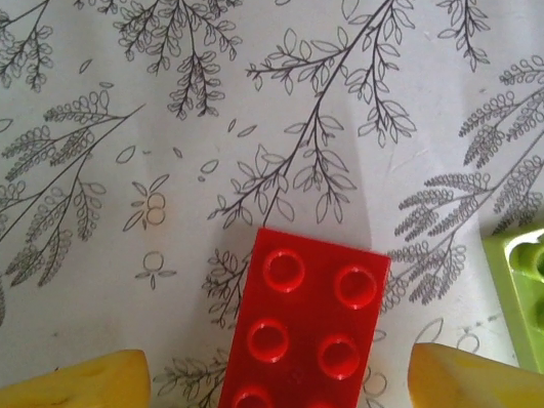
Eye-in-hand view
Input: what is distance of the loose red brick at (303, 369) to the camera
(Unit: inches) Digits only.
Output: 3.5
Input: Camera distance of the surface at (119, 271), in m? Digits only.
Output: 0.111
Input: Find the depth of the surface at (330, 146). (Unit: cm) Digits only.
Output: 11.0
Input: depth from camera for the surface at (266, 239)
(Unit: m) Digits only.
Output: 0.091
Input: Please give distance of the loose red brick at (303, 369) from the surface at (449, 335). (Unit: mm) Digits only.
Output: 46
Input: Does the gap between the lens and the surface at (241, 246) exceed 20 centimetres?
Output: no
